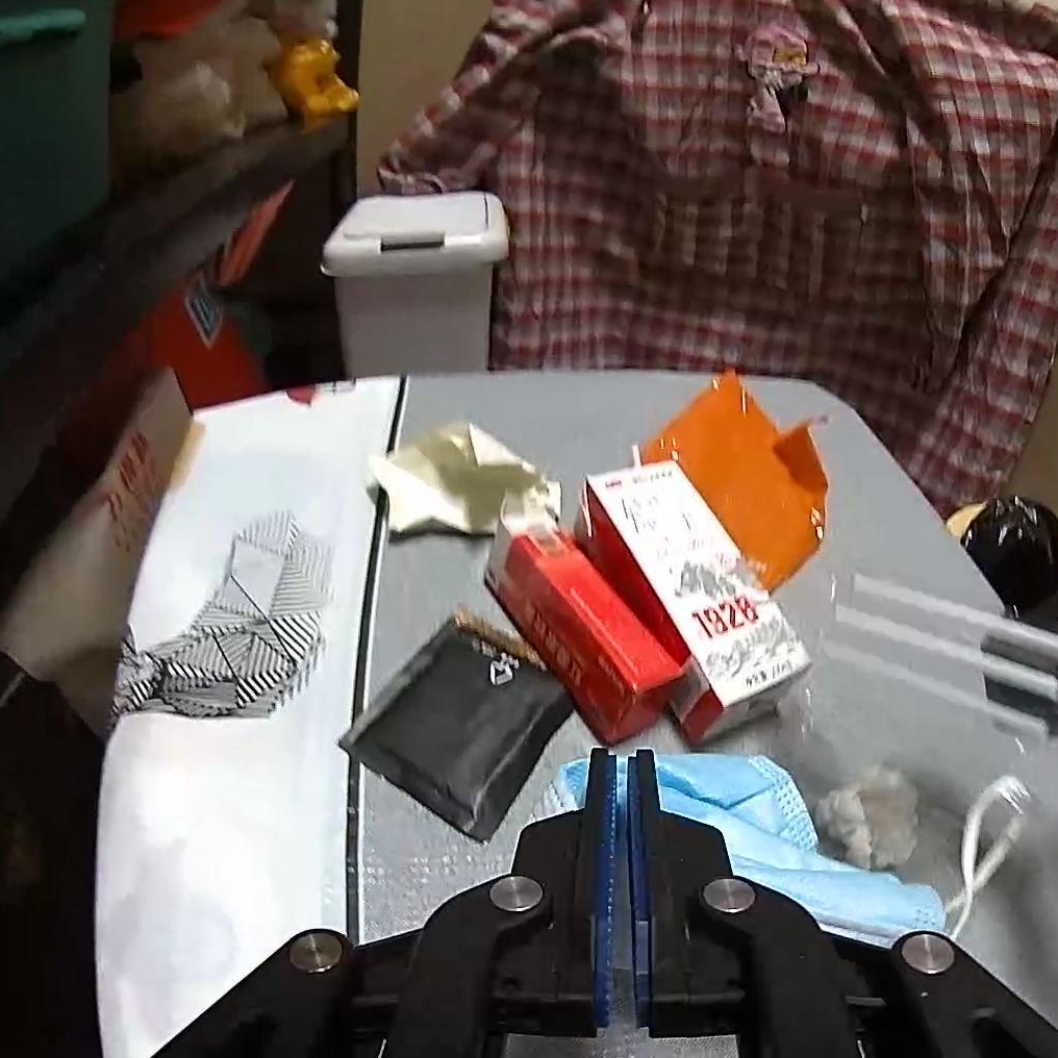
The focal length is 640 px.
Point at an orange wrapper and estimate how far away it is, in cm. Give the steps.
Position in the image: (758, 476)
Edges: (687, 406), (821, 541)
Span in pixels = √((821 − 687)² + (541 − 406)²) = 190 px
True span ≈ 11.4 cm
Depth = focal length × true span / span in pixels = 640 × 11.4 / 190 = 38.4 cm
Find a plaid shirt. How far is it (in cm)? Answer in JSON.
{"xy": [740, 156], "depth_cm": 68.3}
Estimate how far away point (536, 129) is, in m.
0.639
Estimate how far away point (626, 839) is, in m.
0.098
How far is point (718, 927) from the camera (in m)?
0.073
